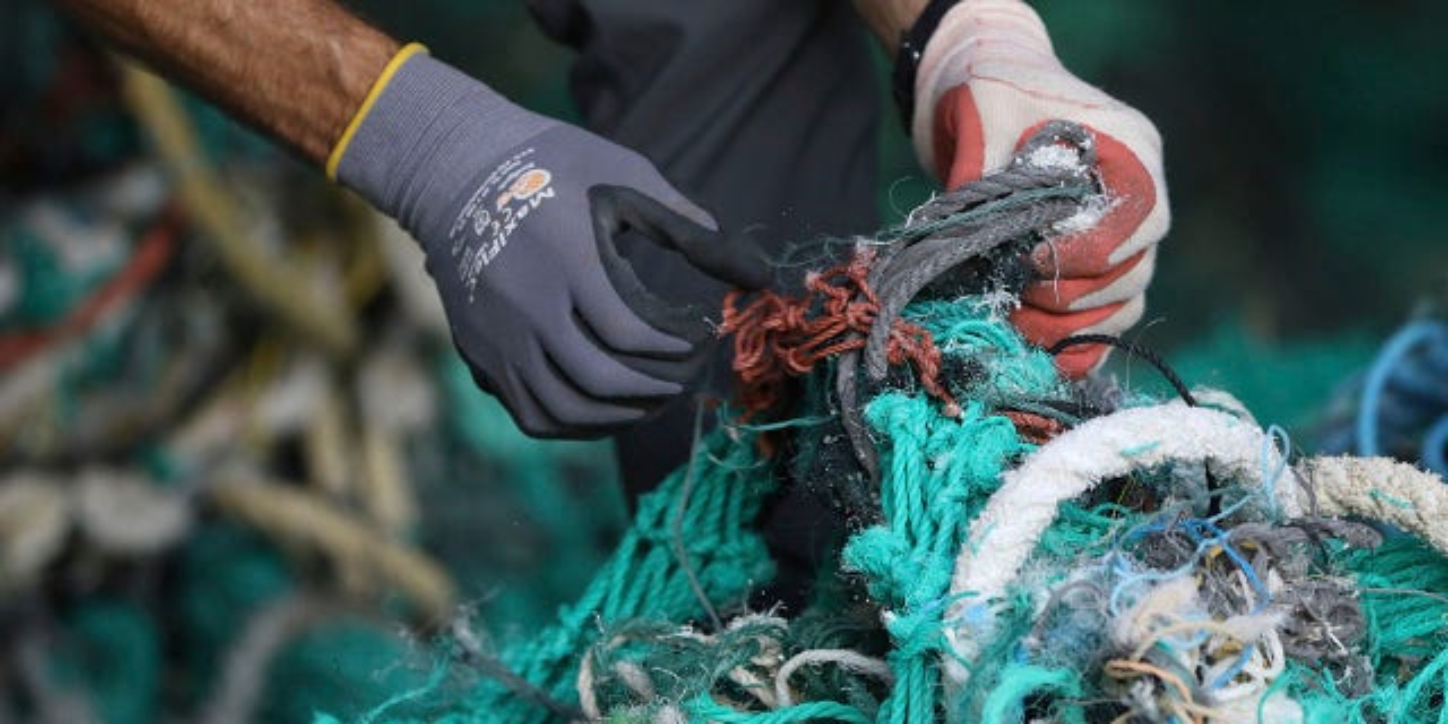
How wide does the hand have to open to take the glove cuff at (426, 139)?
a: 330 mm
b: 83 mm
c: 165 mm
b
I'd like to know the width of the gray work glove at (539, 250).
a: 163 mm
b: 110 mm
b
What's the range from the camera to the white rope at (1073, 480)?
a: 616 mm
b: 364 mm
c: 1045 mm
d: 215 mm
c
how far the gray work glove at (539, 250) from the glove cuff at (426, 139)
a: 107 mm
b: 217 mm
a
